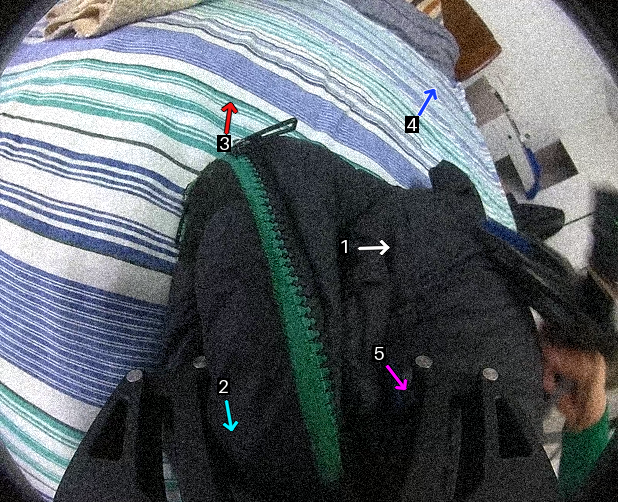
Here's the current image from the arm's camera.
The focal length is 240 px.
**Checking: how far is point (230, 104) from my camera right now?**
Point (230, 104) sits about 145 millimeters away.

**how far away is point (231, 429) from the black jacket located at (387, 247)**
Best guess: 114 millimeters.

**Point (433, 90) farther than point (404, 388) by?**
Close to 506 millimeters.

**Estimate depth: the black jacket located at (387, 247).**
Somewhere near 128 millimeters.

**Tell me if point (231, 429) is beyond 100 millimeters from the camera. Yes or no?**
No.

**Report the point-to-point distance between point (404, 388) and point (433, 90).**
Straight line: 879 millimeters.

